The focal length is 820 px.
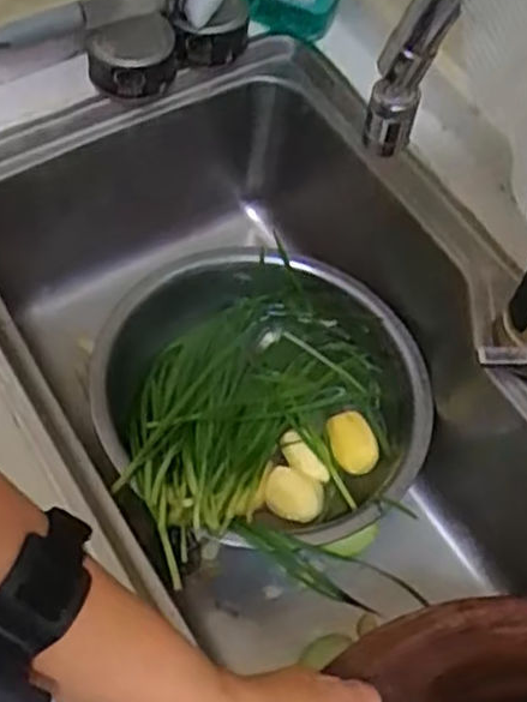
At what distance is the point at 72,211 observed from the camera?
86.3 cm

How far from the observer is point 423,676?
1.653ft

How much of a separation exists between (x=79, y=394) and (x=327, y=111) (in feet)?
1.341

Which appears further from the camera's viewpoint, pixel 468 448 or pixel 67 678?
pixel 468 448

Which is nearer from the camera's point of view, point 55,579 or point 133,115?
point 55,579

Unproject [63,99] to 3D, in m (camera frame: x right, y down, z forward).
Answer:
(-0.205, -0.254, 0.842)

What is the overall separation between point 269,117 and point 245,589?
0.487 m

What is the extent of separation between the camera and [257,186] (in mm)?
960

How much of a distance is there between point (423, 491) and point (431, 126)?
0.359 m

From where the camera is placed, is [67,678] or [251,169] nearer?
[67,678]

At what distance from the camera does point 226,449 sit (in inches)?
32.08

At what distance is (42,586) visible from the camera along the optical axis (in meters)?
0.337

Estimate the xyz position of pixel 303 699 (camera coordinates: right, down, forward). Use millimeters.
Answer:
(19, 174, 403)

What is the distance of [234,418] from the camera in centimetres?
83.1

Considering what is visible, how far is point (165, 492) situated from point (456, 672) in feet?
0.954

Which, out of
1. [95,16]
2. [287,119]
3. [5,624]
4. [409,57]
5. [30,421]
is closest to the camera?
[5,624]

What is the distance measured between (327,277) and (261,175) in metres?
0.153

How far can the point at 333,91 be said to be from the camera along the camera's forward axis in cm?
90.5

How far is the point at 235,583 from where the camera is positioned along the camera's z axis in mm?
779

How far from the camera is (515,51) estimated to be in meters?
0.409

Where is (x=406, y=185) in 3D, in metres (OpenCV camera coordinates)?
(0.122, -0.142, 0.733)

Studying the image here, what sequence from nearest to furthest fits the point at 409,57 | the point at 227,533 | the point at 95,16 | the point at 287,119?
the point at 409,57 → the point at 227,533 → the point at 95,16 → the point at 287,119

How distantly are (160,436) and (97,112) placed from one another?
1.042ft
